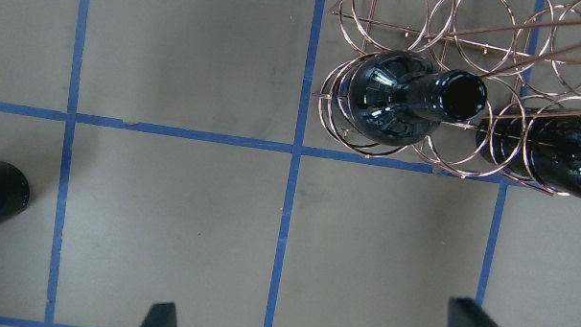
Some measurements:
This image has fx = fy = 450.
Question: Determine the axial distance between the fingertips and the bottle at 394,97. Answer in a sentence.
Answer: Measured along the approach axis, the fingertips are short of the bottle at 394,97 by 0.158 m.

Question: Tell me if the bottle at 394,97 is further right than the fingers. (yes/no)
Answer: Yes.

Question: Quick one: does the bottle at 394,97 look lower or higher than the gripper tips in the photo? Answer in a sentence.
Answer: In the photo, the bottle at 394,97 appears higher than the gripper tips.

